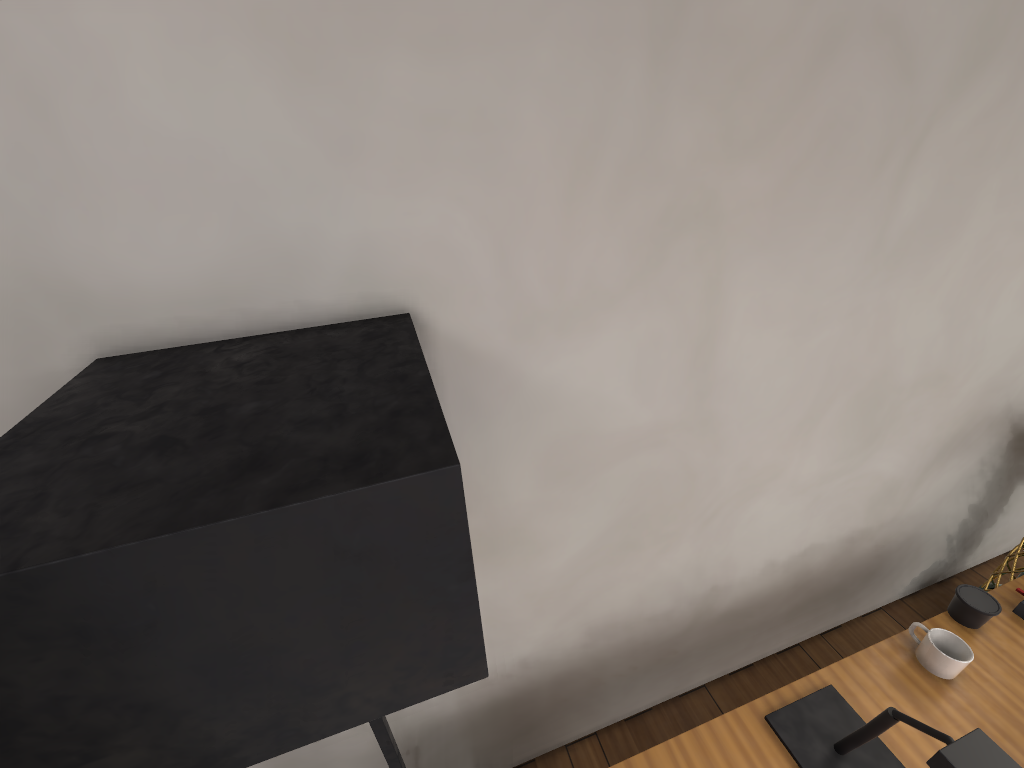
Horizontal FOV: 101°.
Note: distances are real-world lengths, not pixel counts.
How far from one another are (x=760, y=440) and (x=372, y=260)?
1.060 meters

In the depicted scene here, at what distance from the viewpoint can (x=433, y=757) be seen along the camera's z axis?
54.44 inches

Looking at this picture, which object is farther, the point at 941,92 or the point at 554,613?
the point at 554,613

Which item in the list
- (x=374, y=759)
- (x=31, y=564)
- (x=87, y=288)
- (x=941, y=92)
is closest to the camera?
(x=31, y=564)

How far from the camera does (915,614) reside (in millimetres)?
2049

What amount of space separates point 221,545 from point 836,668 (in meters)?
1.551

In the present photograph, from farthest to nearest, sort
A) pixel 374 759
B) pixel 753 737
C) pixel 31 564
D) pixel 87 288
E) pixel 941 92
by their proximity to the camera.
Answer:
pixel 374 759, pixel 753 737, pixel 941 92, pixel 87 288, pixel 31 564

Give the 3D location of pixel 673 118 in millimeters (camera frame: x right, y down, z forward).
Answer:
(253, -415, 663)

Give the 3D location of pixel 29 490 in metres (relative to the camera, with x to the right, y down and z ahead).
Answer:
(-0.395, 0.087, 0.346)

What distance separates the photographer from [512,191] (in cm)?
63.9

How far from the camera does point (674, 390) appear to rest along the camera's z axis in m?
0.942

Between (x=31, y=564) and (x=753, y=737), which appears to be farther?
(x=753, y=737)

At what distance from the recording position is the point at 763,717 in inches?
42.48

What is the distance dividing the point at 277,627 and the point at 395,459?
185 mm

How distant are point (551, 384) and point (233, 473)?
572 millimetres

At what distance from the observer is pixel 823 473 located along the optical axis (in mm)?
1314

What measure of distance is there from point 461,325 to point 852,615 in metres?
2.459

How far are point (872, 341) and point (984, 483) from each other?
1.350 meters

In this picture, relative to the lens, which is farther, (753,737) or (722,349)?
(753,737)

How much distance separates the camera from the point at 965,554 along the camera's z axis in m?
2.118

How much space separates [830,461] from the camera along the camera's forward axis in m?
1.293

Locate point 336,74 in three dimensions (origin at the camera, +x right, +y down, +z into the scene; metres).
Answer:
(-0.212, -0.375, 0.512)

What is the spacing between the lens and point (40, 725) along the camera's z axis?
0.342 metres
